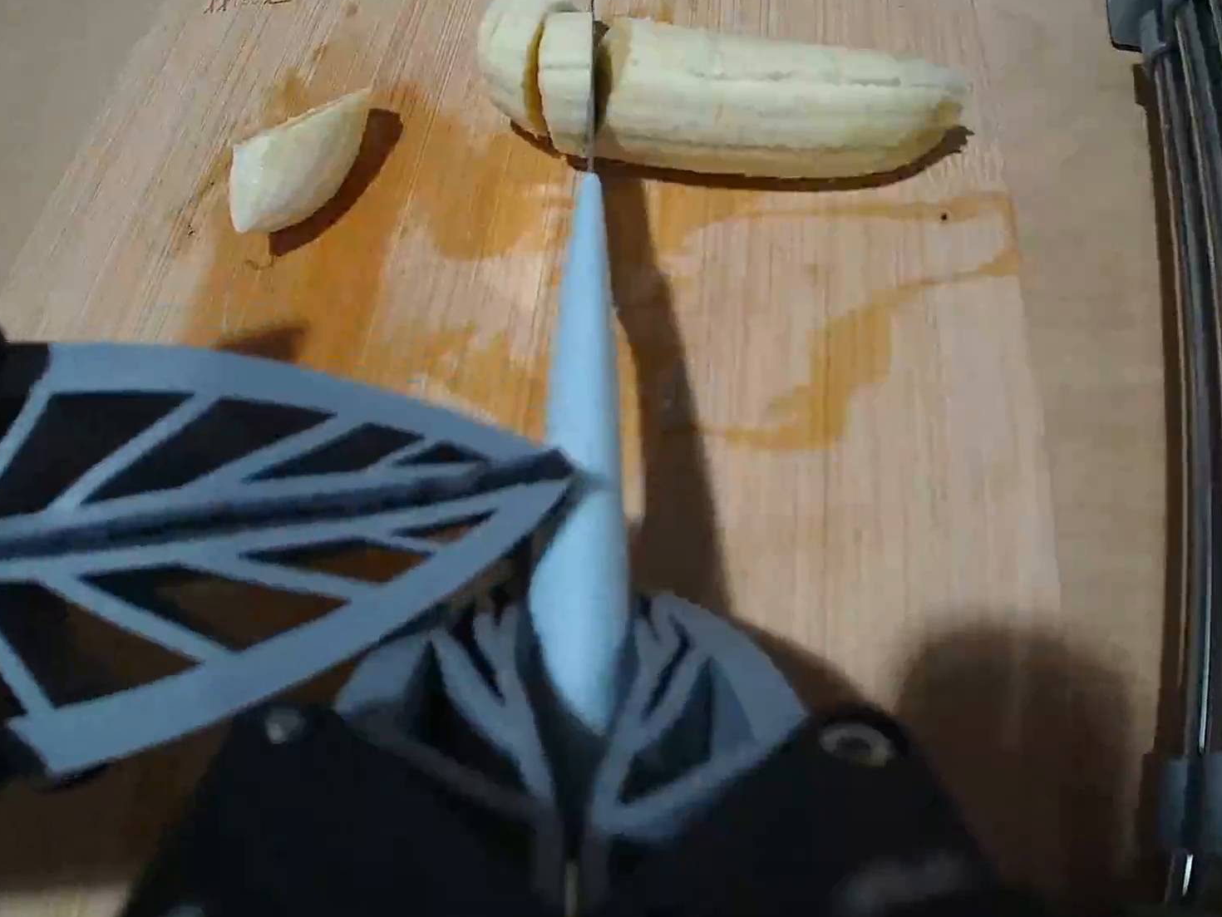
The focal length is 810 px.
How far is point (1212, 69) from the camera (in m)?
0.14
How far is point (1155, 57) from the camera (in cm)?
16.7
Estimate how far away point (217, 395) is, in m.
0.08
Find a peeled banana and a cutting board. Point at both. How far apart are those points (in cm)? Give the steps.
Peeled banana: pixel (693, 99), depth ≈ 16.3 cm
Cutting board: pixel (834, 431), depth ≈ 14.7 cm
Offset across the image ≈ 7.0 cm
Depth offset = 16.3 - 14.7 = 1.6 cm
Total distance = √(offset across the image² + depth offset²) = √(7.0² + 1.6²) = 7.2 cm
